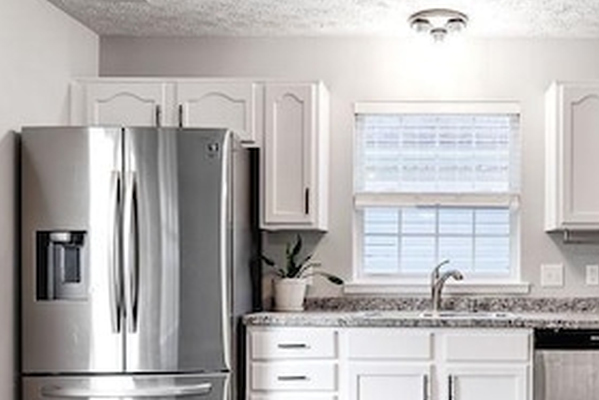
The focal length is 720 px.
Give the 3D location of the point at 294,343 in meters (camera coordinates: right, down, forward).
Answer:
(-0.02, 0.70, 3.50)

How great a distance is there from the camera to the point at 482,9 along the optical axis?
362 cm

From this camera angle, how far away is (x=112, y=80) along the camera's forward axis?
13.5ft

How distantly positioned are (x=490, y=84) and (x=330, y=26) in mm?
944

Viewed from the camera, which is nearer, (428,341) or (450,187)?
(428,341)

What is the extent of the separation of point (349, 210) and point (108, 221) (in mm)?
1313

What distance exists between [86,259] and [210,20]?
147 cm

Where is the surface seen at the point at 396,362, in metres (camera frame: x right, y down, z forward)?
(0.47, 0.78, 3.39)

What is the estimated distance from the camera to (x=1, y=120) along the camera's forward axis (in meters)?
3.51

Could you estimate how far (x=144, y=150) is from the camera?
137 inches

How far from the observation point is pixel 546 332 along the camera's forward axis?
3.27 meters

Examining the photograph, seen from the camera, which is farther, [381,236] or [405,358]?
[381,236]

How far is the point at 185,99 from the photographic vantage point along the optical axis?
158 inches

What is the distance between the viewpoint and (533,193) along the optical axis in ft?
12.9

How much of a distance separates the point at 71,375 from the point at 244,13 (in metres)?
1.98

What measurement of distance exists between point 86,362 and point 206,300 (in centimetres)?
60

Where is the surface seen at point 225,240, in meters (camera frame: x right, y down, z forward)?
(-0.32, 0.20, 3.43)

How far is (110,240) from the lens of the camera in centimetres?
345

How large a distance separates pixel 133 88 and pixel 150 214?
93cm

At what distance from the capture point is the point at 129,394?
133 inches
